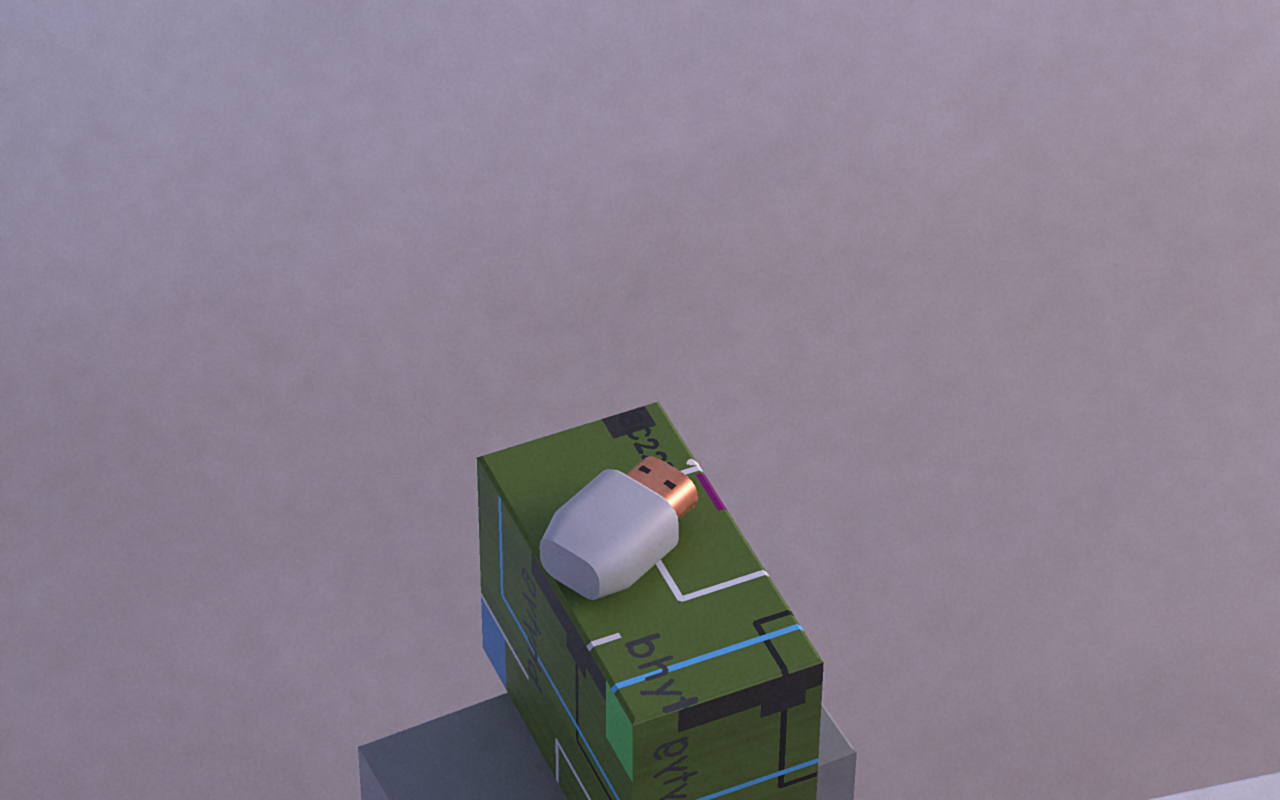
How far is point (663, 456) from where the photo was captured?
2.346ft

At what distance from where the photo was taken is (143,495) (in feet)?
3.675

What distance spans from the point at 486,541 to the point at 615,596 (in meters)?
0.042

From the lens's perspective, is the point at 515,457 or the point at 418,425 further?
the point at 418,425

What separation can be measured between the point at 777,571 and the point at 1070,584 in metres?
0.098

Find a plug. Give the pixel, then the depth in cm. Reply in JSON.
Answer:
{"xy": [617, 528], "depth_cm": 68.7}

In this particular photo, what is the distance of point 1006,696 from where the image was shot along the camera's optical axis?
1.279 m

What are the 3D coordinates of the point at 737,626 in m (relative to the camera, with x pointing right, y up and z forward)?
(0.016, -0.037, 0.687)

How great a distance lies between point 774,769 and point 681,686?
0.095ft

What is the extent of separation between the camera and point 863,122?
1095 mm

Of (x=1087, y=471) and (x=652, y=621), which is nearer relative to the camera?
(x=652, y=621)

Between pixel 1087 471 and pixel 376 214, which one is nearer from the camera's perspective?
pixel 376 214

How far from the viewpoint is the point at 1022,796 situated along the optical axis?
1316 millimetres

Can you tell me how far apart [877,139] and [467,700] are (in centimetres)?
22.3

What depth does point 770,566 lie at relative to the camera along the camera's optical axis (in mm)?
1208

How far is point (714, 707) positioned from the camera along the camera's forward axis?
0.679m

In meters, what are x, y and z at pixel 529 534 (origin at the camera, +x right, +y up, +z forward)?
(-0.019, -0.023, 0.702)

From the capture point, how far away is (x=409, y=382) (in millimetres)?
1117
